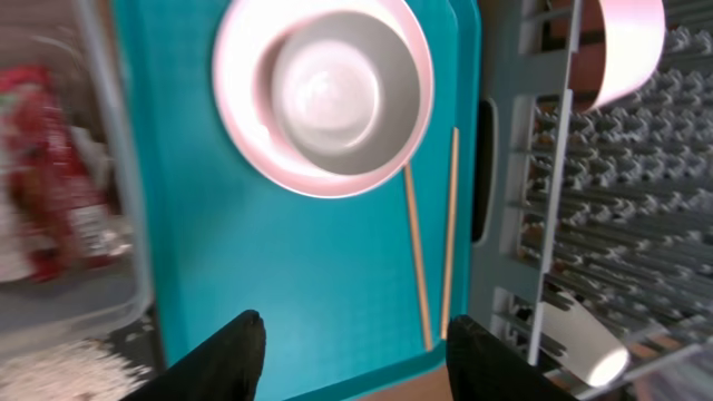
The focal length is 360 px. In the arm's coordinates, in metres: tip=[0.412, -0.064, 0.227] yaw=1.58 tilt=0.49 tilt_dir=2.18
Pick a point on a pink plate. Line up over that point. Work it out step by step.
Pink plate: at (256, 28)
Going straight down, the gripper lands at: (245, 192)
Gap right in the image ≈ 0.012 m
Gap up in the image ≈ 0.128 m
Image right, in the arm's axes = (cos(yaw), sin(yaw)) = (cos(1.58), sin(1.58)) = (-0.009, 1.000)
Image up, in the arm's axes = (-sin(yaw), cos(yaw)) = (-1.000, -0.009)
Move = gap right · image right + gap up · image up = 0.012 · (-0.009, 1.000) + 0.128 · (-1.000, -0.009) = (-0.128, 0.011) m
New position = tip + move = (0.412, -0.064) + (-0.128, 0.011) = (0.284, -0.053) m
Length of the move = √((-0.128)² + 0.011²) = 0.128 m
Lined up before moving (within 0.02 m)? 0.128 ≥ 0.02, so no
